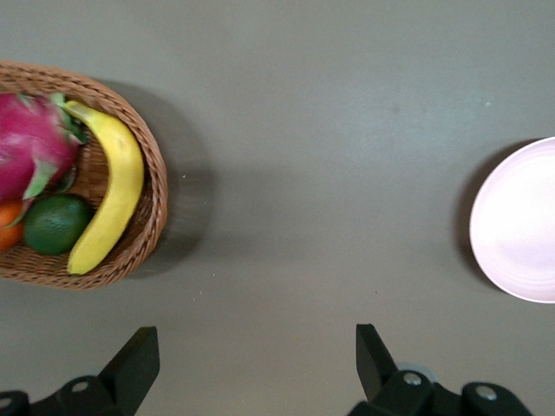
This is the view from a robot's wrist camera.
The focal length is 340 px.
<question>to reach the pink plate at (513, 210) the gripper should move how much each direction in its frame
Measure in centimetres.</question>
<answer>29.0 centimeters to the right; 3.2 centimeters up; 23.1 centimeters forward</answer>
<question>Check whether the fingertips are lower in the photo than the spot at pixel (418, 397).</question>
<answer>no</answer>
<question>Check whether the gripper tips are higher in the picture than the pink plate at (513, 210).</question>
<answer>no</answer>
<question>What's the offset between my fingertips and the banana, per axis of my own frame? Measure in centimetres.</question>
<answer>17.6 centimeters to the left; 1.8 centimeters up; 20.6 centimeters forward</answer>
